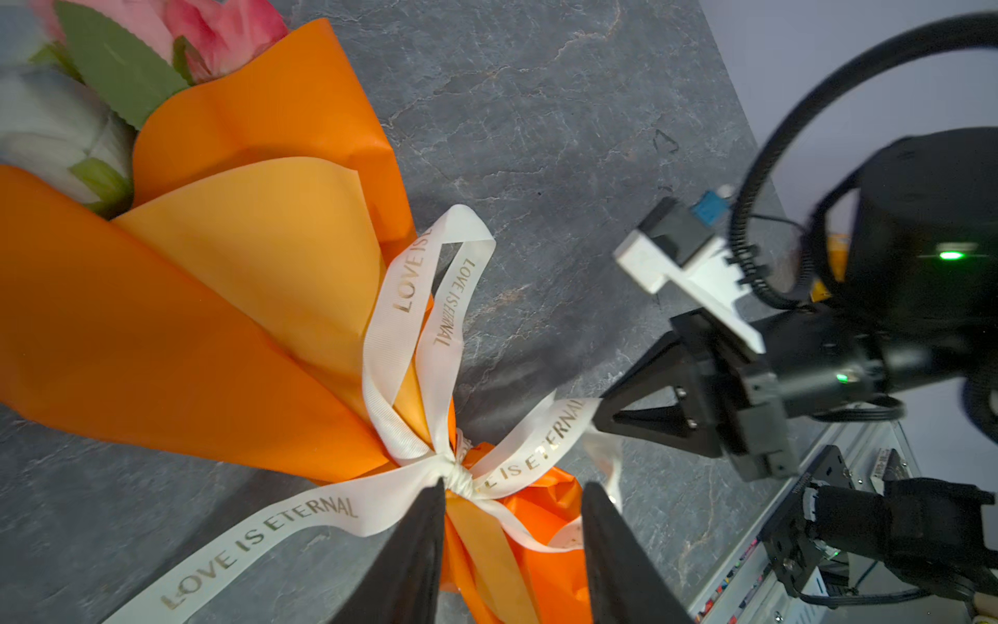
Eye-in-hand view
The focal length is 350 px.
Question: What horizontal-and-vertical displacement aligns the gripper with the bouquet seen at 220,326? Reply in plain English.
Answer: About 0.134 metres left and 0.005 metres up.

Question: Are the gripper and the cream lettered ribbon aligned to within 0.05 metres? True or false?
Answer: False

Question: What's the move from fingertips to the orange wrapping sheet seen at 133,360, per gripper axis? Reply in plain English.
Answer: Looks like 0.155 metres left, 0.003 metres up and 0.063 metres forward.

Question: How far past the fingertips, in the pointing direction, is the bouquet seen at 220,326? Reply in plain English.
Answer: Still 0.086 metres.

